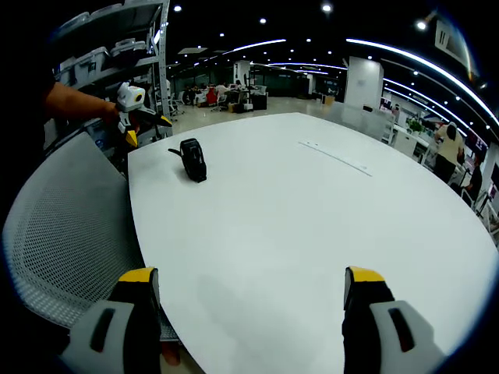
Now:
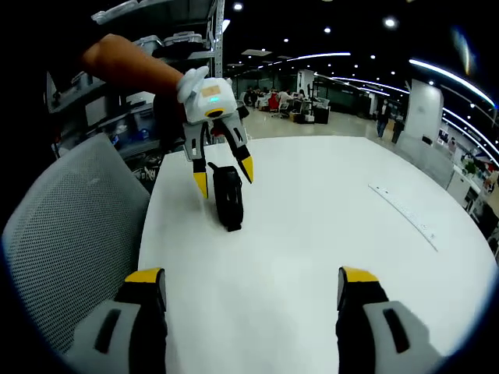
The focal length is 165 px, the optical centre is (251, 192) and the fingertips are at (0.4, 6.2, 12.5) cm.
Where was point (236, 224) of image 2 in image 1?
[203, 176]
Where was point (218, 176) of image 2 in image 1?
[183, 146]
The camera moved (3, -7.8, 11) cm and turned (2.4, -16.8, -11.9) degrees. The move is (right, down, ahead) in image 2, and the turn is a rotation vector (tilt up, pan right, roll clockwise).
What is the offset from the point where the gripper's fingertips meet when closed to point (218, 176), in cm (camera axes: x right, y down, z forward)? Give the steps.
Same point in image 1: (183, 146)
Lens distortion: too large to triangulate
Depth ≈ 26.6 cm
Right of the camera ≈ -5.5 cm
Down from the camera ≈ -2.6 cm
From the fingertips = (right, down, depth) - fingertips = (-5.5, -2.6, 26.6) - (0.4, 6.2, 12.5) = (-5.9, -8.8, 14.1) cm
Between the fingers? no
